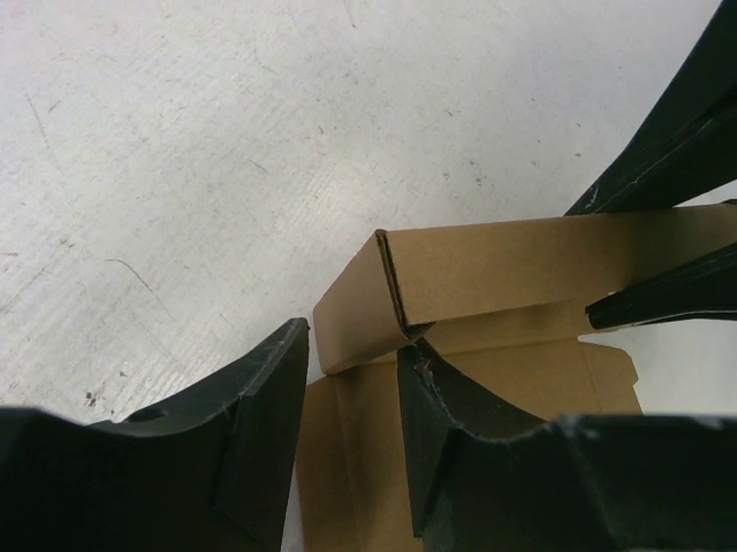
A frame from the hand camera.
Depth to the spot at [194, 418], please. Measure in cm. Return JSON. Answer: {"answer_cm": 7.2}
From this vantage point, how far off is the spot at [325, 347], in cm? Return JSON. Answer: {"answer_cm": 16.8}
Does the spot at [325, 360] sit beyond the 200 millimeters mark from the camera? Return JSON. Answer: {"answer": false}
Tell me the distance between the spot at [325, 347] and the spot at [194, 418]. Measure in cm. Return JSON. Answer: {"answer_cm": 9.6}
